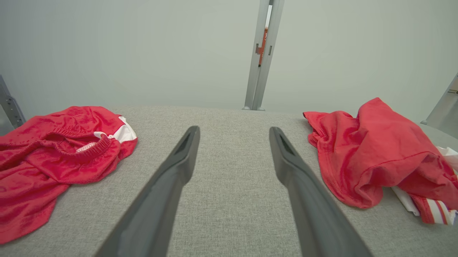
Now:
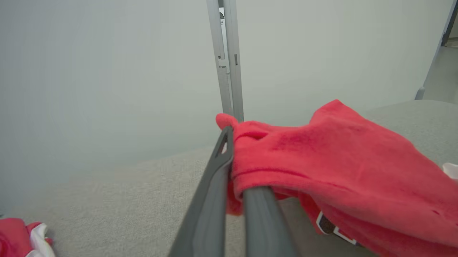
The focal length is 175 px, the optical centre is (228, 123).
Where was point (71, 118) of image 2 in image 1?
[124, 63]
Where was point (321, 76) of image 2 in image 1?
[337, 84]
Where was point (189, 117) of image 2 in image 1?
[217, 89]
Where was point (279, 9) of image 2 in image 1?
[317, 18]
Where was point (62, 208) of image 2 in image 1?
[130, 116]
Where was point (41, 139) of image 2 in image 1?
[94, 74]
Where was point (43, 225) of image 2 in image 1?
[124, 118]
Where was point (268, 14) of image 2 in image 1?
[307, 19]
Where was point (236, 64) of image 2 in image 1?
[269, 54]
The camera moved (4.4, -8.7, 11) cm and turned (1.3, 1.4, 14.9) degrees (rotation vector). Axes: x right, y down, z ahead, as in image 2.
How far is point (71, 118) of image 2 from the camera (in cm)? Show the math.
Same point in image 1: (124, 63)
Lens distortion: too large to triangulate
Depth ≈ 53.7 cm
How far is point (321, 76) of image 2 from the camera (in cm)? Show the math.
Same point in image 1: (337, 84)
Lens distortion: small
Corrected for the turn = (337, 84) rotated by (-1.3, -1.4, -14.9) degrees = (318, 63)
Parallax in y = 63 - 76 = -13 px
Pixels from centre = 63 - 123 = -60 px
Depth = (focal length · move down - pixels from centre · move ahead) / parallax = (175 · (-8.7) - (-60) · 11) / (-13) = (-1522.5 - (-660)) / (-13) = -862.5 / (-13) = 66.3 cm
